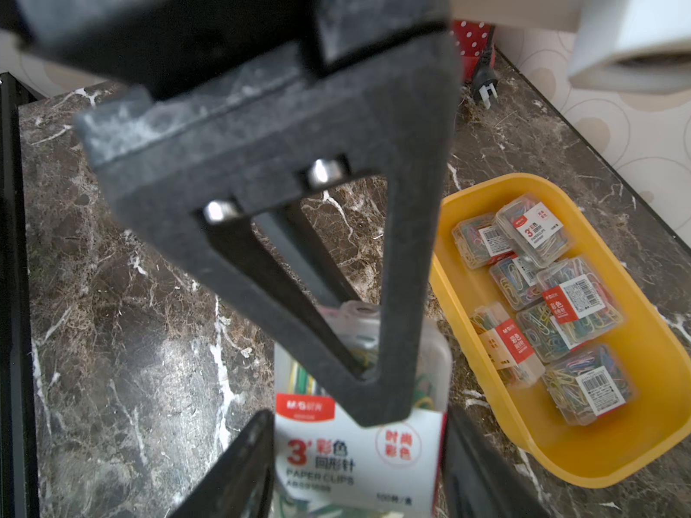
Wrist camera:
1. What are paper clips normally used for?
Holding sheets of paper together.
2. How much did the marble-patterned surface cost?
The photo can't show that.
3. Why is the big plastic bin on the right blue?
It isn't blue; it's yellow.
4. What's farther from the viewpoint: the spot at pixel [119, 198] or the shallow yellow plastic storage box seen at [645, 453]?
the shallow yellow plastic storage box seen at [645, 453]
